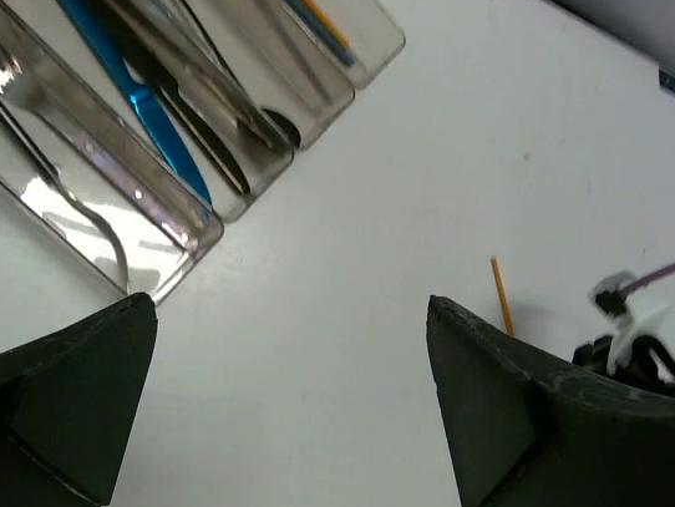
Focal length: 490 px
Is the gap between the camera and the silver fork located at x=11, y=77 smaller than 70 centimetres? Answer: yes
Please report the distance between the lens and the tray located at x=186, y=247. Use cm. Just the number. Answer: 36.8
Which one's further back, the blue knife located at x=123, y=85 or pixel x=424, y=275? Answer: pixel x=424, y=275
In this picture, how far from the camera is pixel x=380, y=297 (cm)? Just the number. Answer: 45.2
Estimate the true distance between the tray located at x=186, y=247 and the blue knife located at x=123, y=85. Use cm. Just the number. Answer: 13.0
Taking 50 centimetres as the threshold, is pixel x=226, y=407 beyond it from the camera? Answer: no
